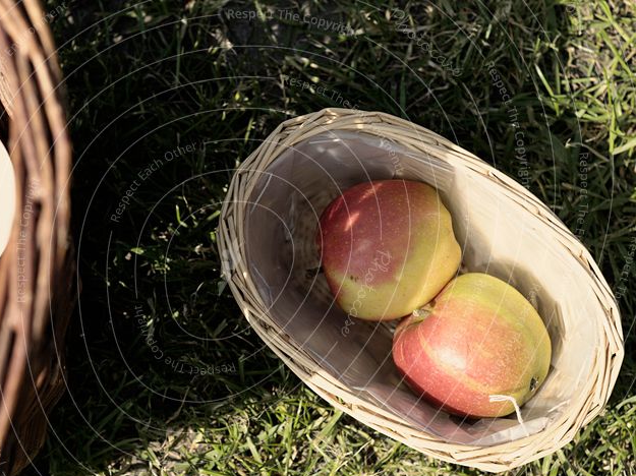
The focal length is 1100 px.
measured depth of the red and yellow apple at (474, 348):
51.9 cm
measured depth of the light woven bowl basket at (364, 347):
55.8 cm
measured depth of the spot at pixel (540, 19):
60.0 cm
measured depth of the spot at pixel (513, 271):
54.6 cm
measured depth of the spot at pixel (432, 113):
59.2 cm
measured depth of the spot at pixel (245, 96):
59.0 cm
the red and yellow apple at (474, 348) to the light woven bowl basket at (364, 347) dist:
6.1 cm
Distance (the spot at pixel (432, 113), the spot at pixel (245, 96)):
10.2 cm
